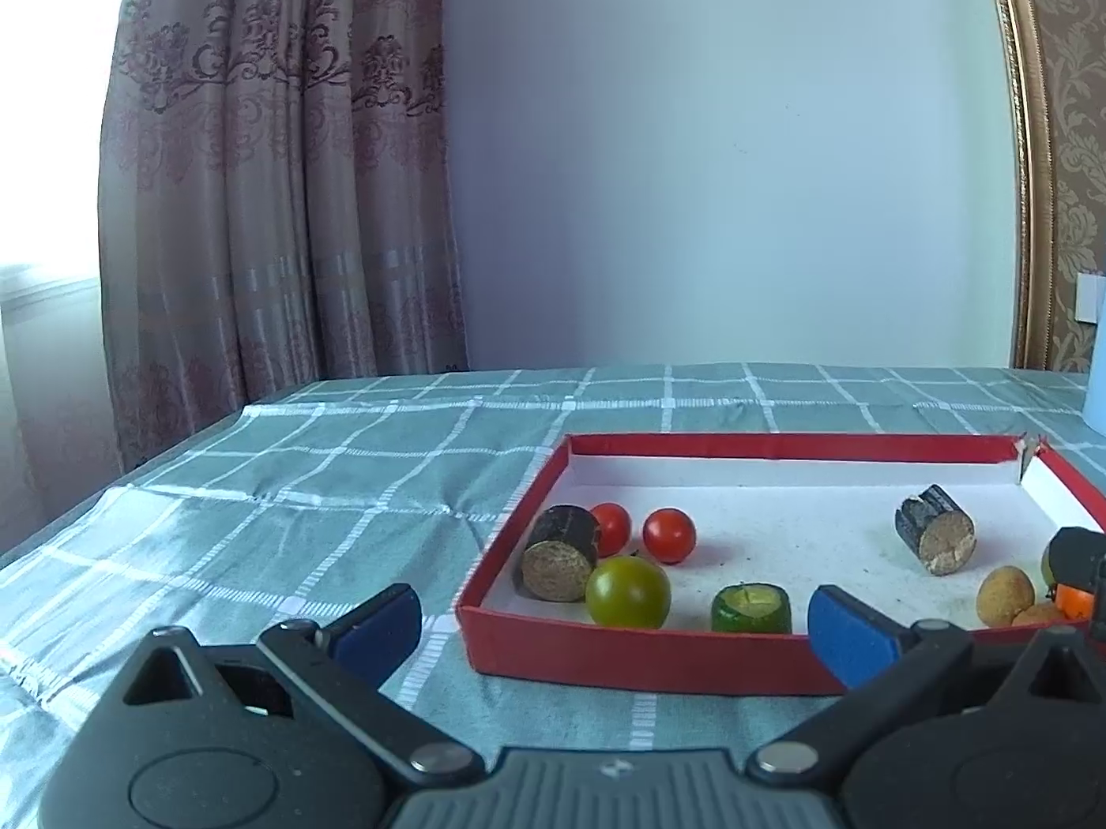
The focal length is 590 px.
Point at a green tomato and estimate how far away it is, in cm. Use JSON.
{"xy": [630, 589], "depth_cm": 22.3}
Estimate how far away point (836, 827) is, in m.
0.048
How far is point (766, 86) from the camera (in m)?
0.973
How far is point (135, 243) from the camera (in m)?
0.613
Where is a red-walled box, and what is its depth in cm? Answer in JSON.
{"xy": [791, 511], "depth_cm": 32.9}
